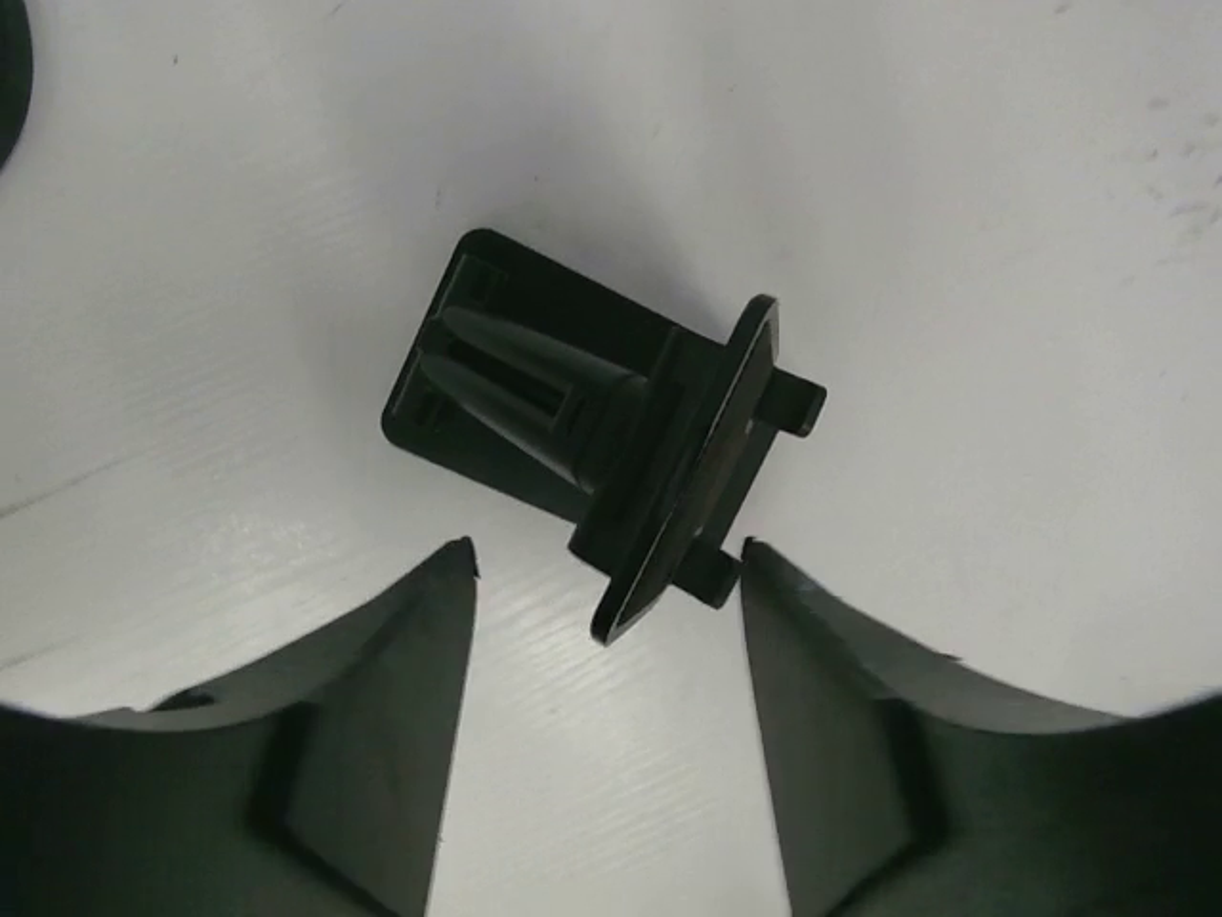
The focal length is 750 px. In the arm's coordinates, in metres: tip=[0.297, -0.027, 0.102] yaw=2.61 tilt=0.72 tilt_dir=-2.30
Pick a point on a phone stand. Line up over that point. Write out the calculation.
Phone stand: pixel (573, 428)
Spot straight below the gripper: (606, 556)
Gap right in the picture ≈ -0.004 m
Gap up in the picture ≈ 0.023 m
Picture right, in the arm's axes = (cos(yaw), sin(yaw)) = (cos(2.61), sin(2.61)) = (-0.862, 0.507)
Picture up, in the arm's axes = (-sin(yaw), cos(yaw)) = (-0.507, -0.862)
Move = gap right · picture right + gap up · picture up = -0.004 · (-0.862, 0.507) + 0.023 · (-0.507, -0.862) = (-0.008, -0.022) m
Target = tip + move = (0.297, -0.027) + (-0.008, -0.022) = (0.289, -0.049) m
Distance to move = √((-0.008)² + (-0.022)²) = 0.023 m
Lined up to begin with (within 0.02 m)? 0.023 ≥ 0.02, so no
